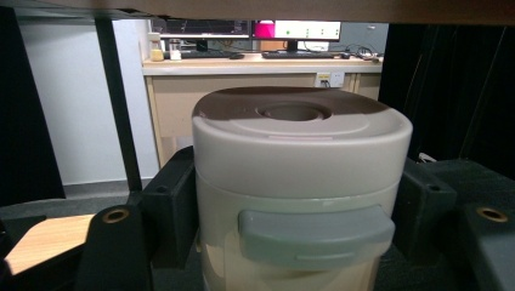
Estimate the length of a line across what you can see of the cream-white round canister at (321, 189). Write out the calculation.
Actual span ≈ 5.5 cm
Edges: (197, 189), (396, 189)
Apparent span = 396 − 197 = 199 px
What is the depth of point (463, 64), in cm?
129.7
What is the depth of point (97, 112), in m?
1.365
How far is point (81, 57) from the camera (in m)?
1.255
